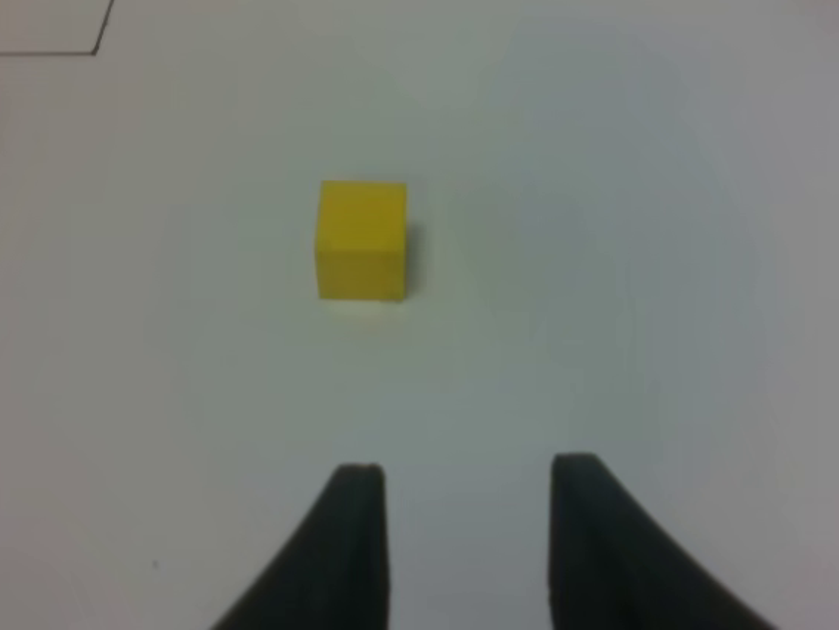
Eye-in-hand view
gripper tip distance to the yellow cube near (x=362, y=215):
11 inches
